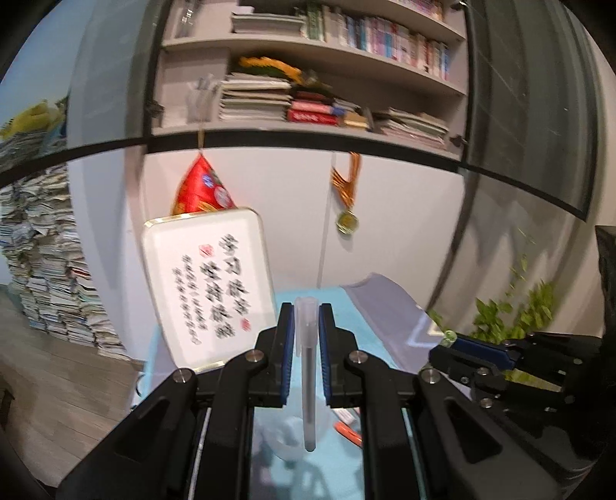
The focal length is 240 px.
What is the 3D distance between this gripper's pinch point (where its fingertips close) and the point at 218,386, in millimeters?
76

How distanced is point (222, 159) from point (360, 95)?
609 mm

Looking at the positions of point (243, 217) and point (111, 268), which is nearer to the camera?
point (243, 217)

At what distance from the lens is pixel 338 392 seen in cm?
6.6

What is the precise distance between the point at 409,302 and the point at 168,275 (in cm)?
51.5

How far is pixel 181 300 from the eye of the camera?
1.009ft

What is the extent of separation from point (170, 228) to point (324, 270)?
1.726 feet

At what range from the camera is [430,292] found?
0.934 m

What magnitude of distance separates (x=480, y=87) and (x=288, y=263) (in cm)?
96.3

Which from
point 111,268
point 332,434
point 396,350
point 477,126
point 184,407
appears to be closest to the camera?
point 184,407

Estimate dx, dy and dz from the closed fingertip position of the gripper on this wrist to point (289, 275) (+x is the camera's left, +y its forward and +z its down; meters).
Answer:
(0.062, 0.601, 0.043)

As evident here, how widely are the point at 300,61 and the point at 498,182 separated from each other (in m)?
0.816

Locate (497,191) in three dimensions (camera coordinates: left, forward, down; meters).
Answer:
(-0.698, 0.646, -0.220)

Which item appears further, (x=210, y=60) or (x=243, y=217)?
(x=210, y=60)

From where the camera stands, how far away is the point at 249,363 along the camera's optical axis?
7.3 cm

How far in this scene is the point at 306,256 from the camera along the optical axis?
71.4 centimetres

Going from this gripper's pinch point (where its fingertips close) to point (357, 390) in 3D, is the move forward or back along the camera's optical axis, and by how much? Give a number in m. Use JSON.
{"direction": "back", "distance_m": 0.065}

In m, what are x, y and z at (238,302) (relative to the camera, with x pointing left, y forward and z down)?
(0.111, 0.353, 0.081)

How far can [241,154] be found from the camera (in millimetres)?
535

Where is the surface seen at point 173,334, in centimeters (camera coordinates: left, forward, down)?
(20.5, 29.9, 12.7)

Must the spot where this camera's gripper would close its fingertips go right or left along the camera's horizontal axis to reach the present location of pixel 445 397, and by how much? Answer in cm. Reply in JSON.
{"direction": "right", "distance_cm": 4.2}

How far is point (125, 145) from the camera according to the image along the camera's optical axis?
0.365 m

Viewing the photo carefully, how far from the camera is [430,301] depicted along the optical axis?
0.974 metres

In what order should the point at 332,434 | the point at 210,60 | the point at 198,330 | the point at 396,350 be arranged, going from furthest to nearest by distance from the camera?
1. the point at 210,60
2. the point at 396,350
3. the point at 198,330
4. the point at 332,434

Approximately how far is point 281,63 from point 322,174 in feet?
1.187

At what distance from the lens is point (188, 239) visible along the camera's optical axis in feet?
1.032
